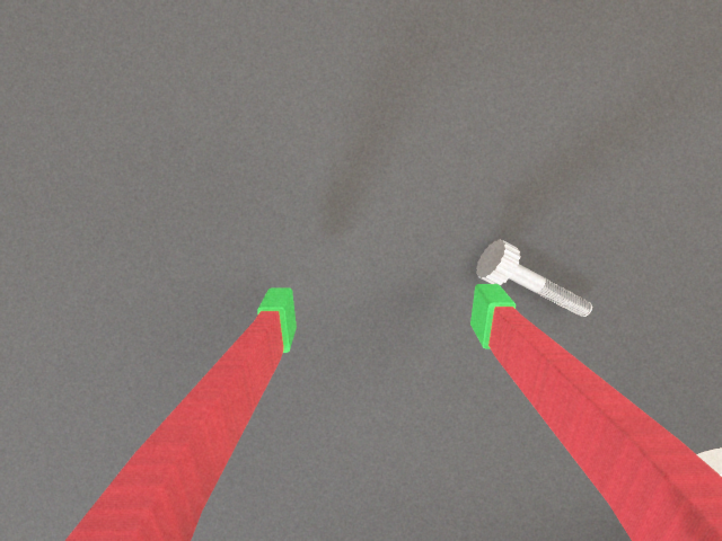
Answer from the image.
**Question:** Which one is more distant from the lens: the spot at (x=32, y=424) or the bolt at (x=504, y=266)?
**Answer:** The spot at (x=32, y=424) is the more distant one.

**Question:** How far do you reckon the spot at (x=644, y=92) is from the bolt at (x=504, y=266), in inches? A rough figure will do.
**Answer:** About 4 in apart.

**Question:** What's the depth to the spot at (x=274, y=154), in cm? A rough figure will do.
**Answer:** Close to 18 cm.

